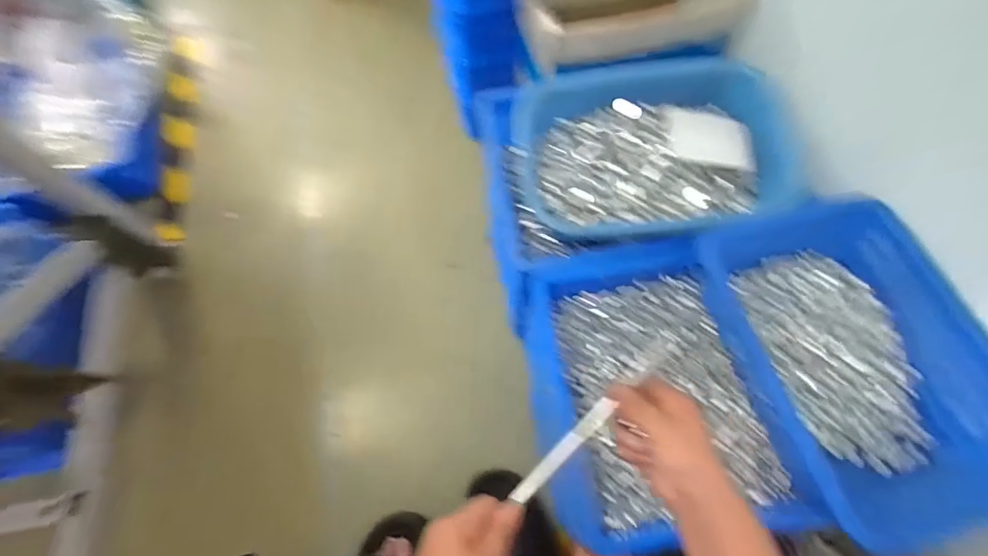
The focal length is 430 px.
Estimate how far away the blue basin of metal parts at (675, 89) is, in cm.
60.0
